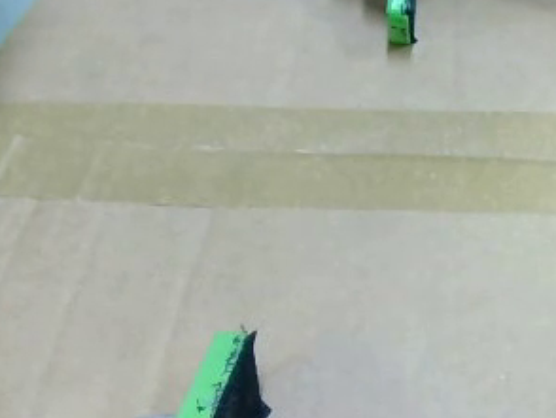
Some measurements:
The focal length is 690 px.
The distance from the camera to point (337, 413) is 14.5 centimeters.
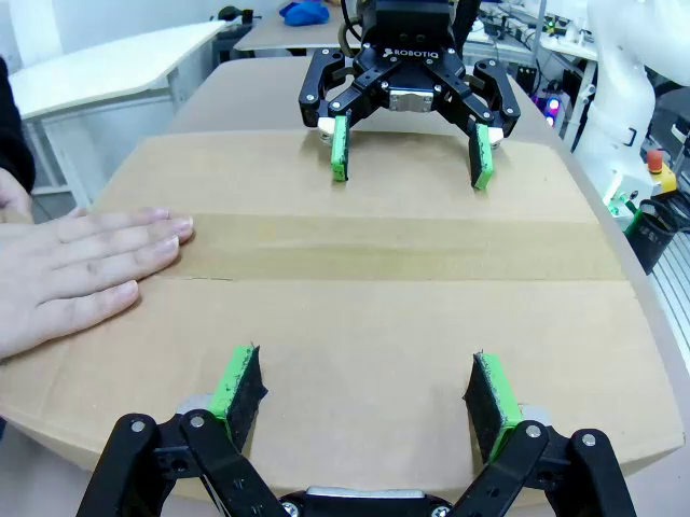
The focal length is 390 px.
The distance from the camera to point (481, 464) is 12.2 centimeters.
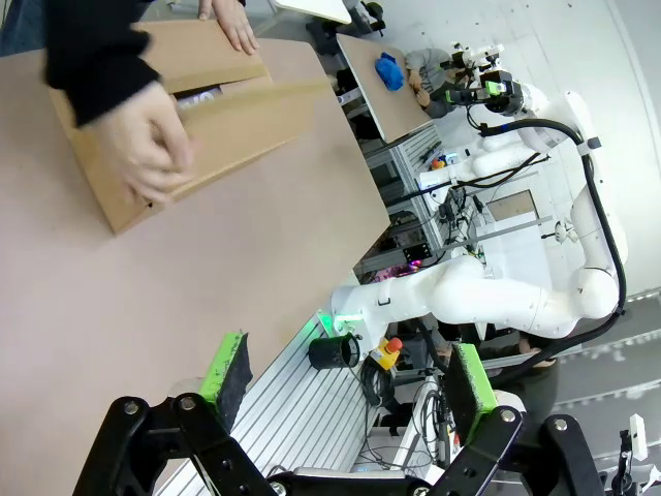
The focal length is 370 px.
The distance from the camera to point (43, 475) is 26.9 centimeters.
